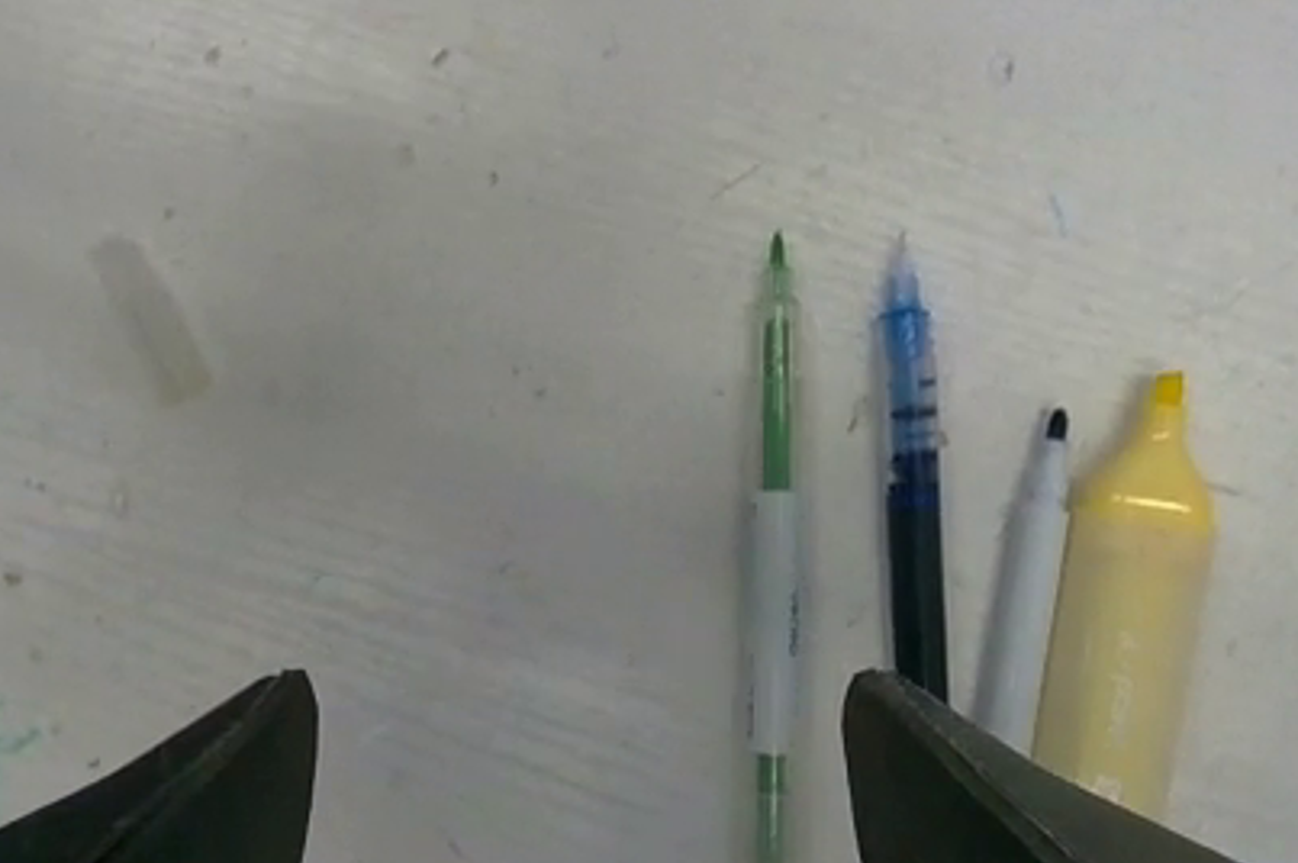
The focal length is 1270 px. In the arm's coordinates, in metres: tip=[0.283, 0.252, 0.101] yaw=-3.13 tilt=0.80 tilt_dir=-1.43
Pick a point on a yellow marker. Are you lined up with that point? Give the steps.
Yellow marker: pixel (1138, 552)
Spot straight below the gripper: (649, 545)
Gap right in the picture ≈ 0.086 m
Gap up in the picture ≈ 0.001 m
Picture right, in the arm's axes = (cos(yaw), sin(yaw)) = (cos(-3.13), sin(-3.13)) = (-1.000, -0.012)
Picture up, in the arm's axes = (-sin(yaw), cos(yaw)) = (0.012, -1.000)
Move = gap right × picture right + gap up × picture up = 0.086 × (-1.000, -0.012) + 0.001 × (0.012, -1.000) = (-0.086, -0.002) m
Goal = tip + move = (0.283, 0.252) + (-0.086, -0.002) = (0.197, 0.250) m
Length of the move = √((-0.086)² + (-0.002)²) = 0.086 m
Lined up (within 0.02 m)? 0.086 ≥ 0.02, so no
